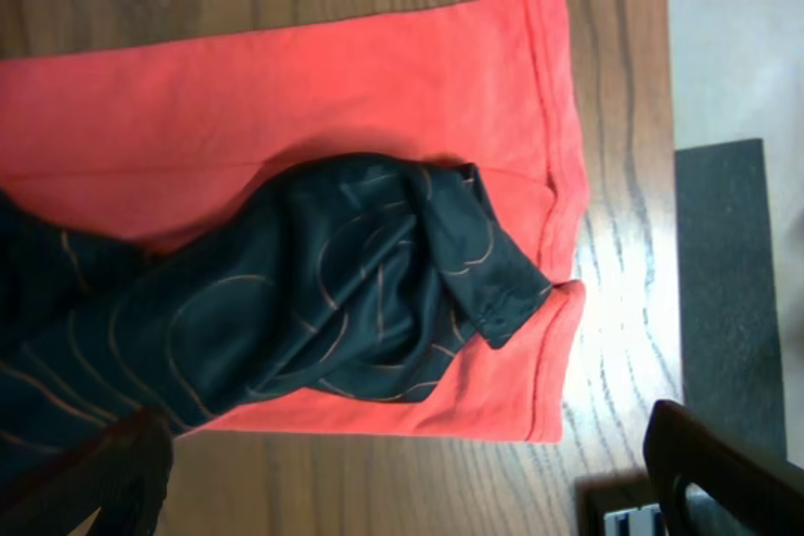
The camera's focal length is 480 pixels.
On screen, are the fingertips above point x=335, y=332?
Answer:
no
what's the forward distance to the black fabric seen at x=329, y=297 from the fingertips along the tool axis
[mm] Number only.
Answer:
113
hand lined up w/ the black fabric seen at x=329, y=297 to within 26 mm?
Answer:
no
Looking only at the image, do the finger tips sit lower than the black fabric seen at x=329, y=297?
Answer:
yes
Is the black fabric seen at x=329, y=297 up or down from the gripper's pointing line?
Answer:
down
